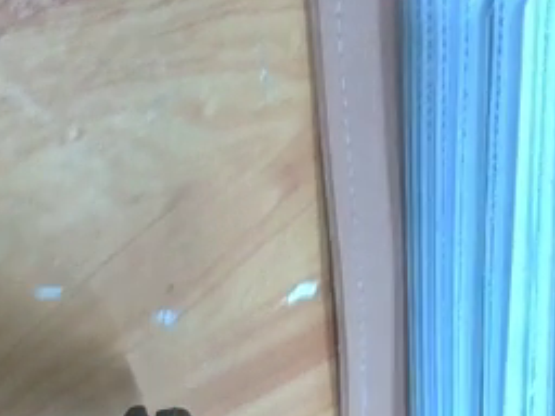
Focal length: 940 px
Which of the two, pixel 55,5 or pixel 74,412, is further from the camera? pixel 74,412
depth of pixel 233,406 approx. 0.165 m
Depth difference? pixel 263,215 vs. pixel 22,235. approx. 0.022 m
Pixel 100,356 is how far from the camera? approx. 0.146 m
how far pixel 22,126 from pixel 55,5 approx. 0.017 m
